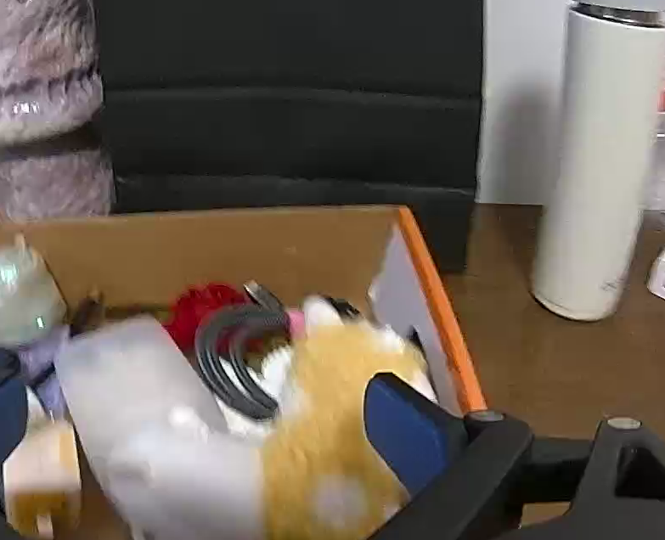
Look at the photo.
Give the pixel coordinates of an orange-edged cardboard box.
<163, 240>
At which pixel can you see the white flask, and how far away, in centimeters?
<603, 129>, 33.3 cm
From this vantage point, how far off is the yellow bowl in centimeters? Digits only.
not in frame
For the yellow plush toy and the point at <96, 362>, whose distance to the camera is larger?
point at <96, 362>
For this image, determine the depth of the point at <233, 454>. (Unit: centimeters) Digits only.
23.8
